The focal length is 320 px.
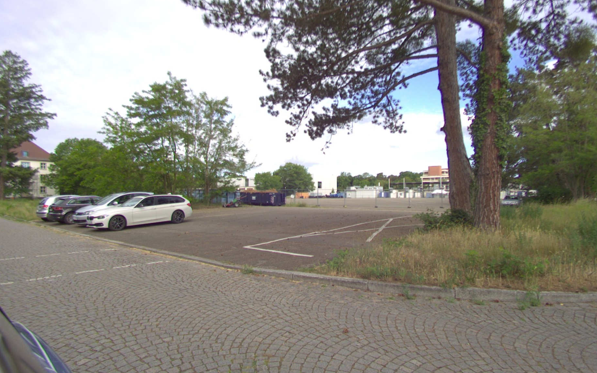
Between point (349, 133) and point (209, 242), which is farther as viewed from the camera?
point (349, 133)

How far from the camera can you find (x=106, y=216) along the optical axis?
13406mm

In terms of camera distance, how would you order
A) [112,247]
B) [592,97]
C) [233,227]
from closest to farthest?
[112,247]
[233,227]
[592,97]

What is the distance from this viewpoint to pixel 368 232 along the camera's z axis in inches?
449

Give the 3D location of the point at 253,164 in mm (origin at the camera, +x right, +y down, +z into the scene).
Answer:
(-3999, -1932, 28847)

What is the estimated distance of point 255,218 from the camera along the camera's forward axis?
18.3 m

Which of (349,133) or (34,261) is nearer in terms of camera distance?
(34,261)

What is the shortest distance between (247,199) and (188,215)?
923 inches

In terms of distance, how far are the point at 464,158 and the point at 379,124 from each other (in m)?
6.27

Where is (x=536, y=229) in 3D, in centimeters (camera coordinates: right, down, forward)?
(715, 124, 975)

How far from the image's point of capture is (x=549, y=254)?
6.69m

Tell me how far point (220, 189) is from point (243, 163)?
10.7 ft

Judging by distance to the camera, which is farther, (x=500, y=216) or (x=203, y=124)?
(x=203, y=124)

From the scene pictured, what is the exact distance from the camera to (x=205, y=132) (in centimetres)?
2645

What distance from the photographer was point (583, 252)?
263 inches

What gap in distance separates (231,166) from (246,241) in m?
18.1

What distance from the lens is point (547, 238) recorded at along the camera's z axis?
7.44 m

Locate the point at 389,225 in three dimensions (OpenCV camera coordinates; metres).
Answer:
(3.73, 1.57, 13.36)

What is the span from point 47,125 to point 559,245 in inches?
3265

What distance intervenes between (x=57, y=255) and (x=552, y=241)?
11.8 metres

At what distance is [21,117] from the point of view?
65035mm

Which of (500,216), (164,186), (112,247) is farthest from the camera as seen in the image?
(164,186)

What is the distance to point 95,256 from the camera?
26.6 ft
